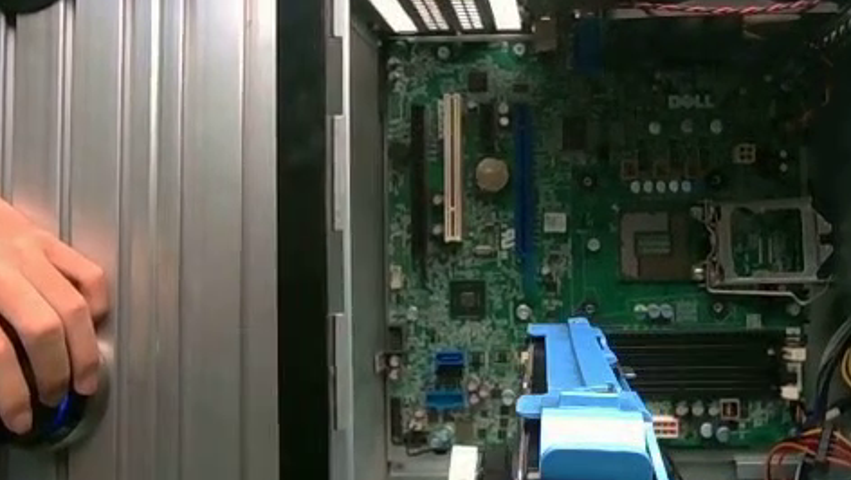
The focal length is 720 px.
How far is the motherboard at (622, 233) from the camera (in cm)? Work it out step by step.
Physical size ≈ 24.7 cm
Endpoints: (390, 236), (824, 231)
Size in the image = √((824 − 390)² + (236 − 231)²) = 434 px
Depth = focal length × physical size ÷ size in the image = 720 × 24.7 ÷ 434 = 41.0 cm
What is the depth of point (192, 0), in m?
0.455
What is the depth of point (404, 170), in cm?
42.4
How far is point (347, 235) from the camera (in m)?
0.274
